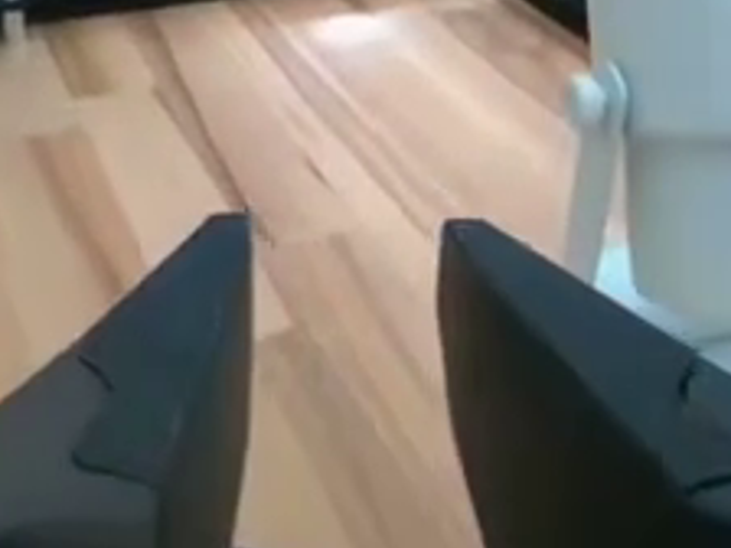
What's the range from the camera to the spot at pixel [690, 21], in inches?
11.4 inches.
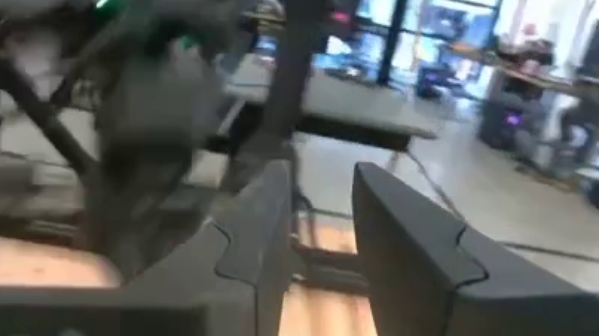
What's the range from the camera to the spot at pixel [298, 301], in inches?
24.2 inches.
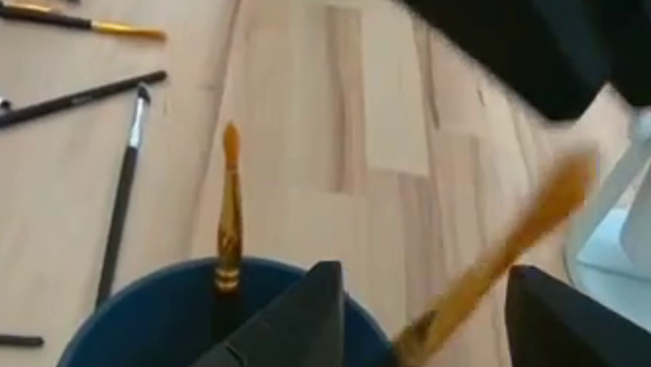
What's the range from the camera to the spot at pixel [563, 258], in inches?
14.8 inches.
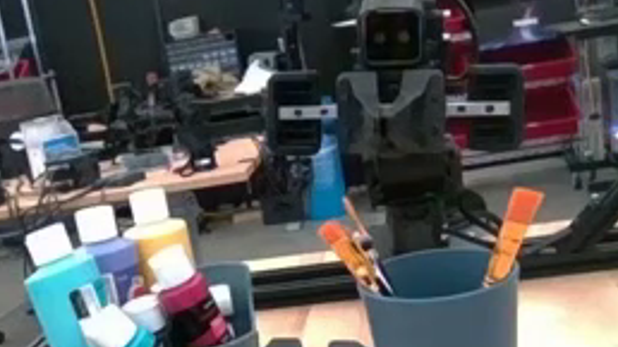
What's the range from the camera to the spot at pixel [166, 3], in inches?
191.0 inches.
